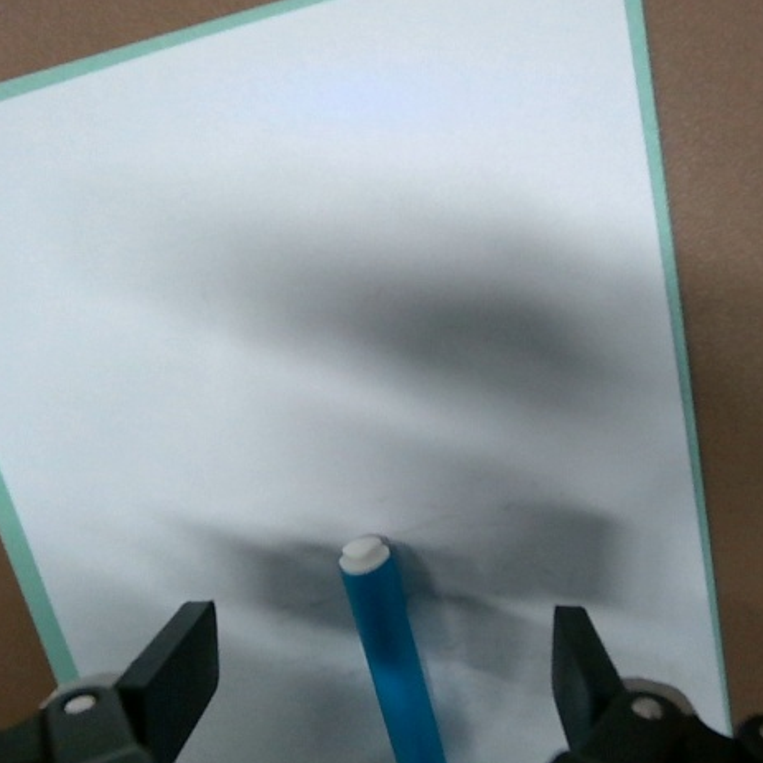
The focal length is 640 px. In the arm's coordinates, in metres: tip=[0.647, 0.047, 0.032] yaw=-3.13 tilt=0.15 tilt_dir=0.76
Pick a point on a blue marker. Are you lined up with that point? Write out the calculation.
Blue marker: pixel (374, 597)
Going straight down, the gripper lands at: (404, 578)
Error right in the picture ≈ -0.008 m
Error up in the picture ≈ -0.004 m
Picture right, in the arm's axes = (cos(yaw), sin(yaw)) = (cos(-3.13), sin(-3.13)) = (-1.000, -0.012)
Picture up, in the arm's axes = (-sin(yaw), cos(yaw)) = (0.012, -1.000)
Move = error right × picture right + error up × picture up = -0.008 × (-1.000, -0.012) + (-0.004) × (0.012, -1.000) = (0.008, 0.004) m
Target = tip + move = (0.647, 0.047) + (0.008, 0.004) = (0.655, 0.051) m
Length of the move = √(0.008² + 0.004²) = 0.009 m
Lined up (within 0.02 m)? 0.009 < 0.02, so yes
